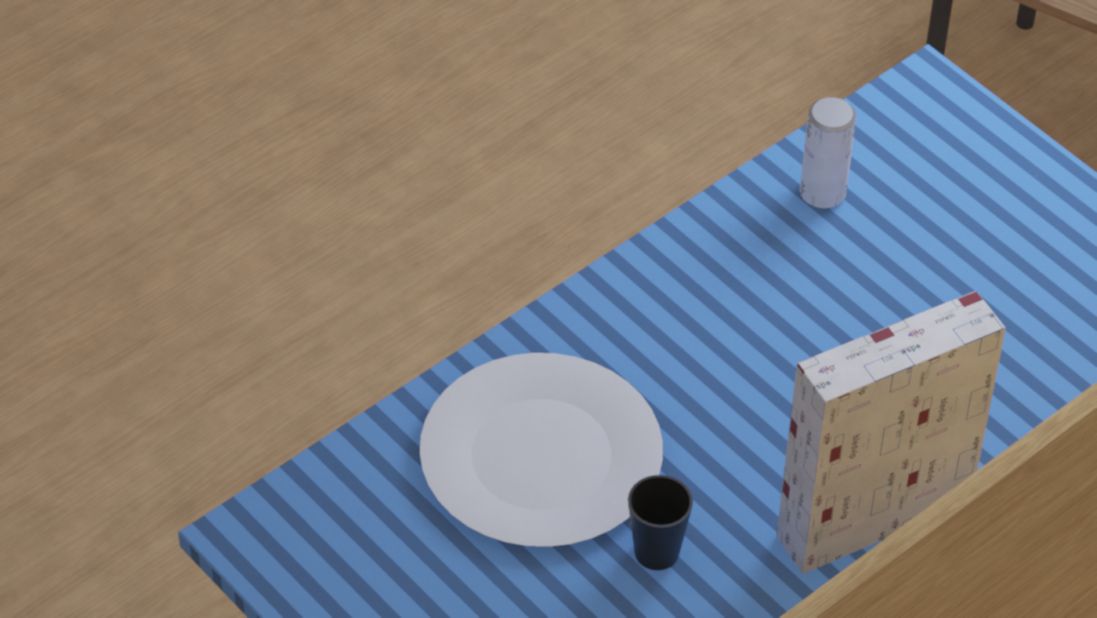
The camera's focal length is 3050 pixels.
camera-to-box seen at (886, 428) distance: 301 cm
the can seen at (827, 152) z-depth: 338 cm
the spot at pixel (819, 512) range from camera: 306 cm
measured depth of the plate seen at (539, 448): 323 cm
